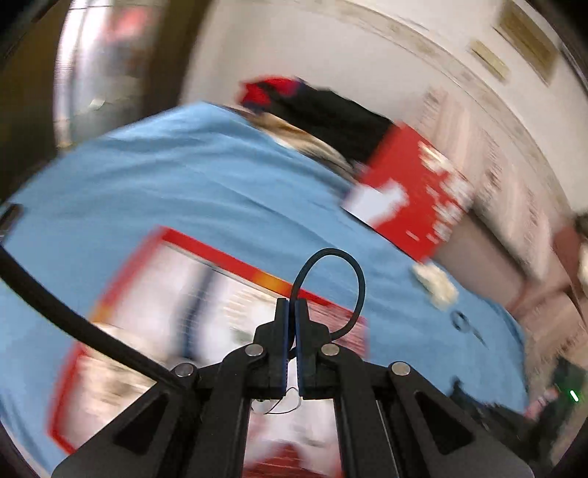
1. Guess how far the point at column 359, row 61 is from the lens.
About 21.8 in.
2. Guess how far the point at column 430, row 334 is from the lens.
About 12.8 in.
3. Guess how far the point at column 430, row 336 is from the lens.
About 12.7 in.
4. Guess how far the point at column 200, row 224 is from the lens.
About 11.3 in.
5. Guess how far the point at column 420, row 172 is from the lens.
About 15.8 in.
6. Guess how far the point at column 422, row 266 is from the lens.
About 16.5 in.
